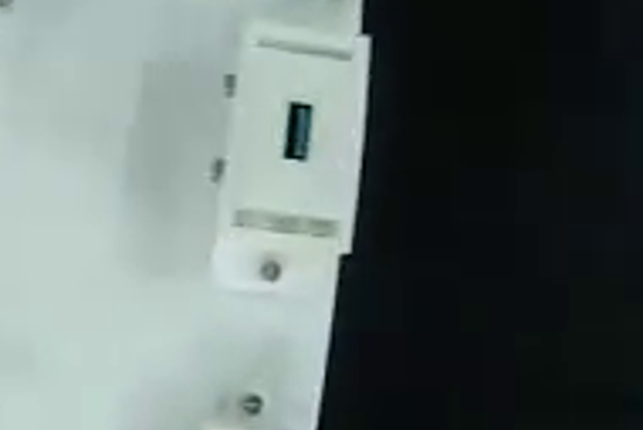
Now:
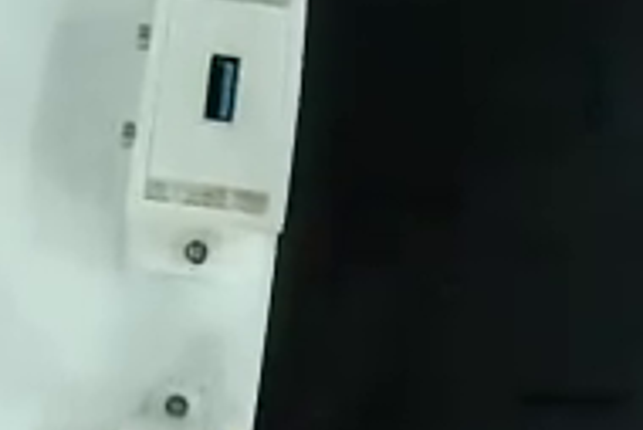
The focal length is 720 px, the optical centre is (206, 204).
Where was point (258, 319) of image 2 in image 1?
[323, 330]
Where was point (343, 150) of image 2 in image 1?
[396, 181]
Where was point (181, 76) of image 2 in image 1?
[262, 120]
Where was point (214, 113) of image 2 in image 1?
[291, 152]
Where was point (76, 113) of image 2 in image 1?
[165, 149]
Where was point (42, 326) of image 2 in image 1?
[136, 337]
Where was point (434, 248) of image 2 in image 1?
[476, 267]
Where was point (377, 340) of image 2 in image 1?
[426, 347]
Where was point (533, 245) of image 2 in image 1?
[561, 263]
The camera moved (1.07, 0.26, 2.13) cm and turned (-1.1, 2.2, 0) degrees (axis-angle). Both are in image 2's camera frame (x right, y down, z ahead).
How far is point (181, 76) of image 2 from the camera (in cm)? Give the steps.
Match in image 1: (262, 120)
Lens distortion: small
Without the rotation = (262, 120) rotated by (1.1, -2.2, 0) degrees = (234, 106)
Parallax in x = 234 - 181 = 53 px
Pixels from centre = 234 - 206 = 28 px
Depth = (focal length * move right - pixels from centre * move ahead) / parallax = (720 * 1.07 - 28 * 2.13) / 53 = (770.4 - 59.64) / 53 = 710.76 / 53 = 13.4 cm
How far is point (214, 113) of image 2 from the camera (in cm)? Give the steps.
Match in image 1: (291, 152)
Lens distortion: small
Without the rotation = (291, 152) rotated by (1.1, -2.2, 0) degrees = (263, 138)
Parallax in x = 263 - 214 = 49 px
Pixels from centre = 263 - 206 = 57 px
Depth = (focal length * move right - pixels from centre * move ahead) / parallax = (720 * 1.07 - 57 * 2.13) / 49 = (770.4 - 121.41) / 49 = 648.99 / 49 = 13.2 cm
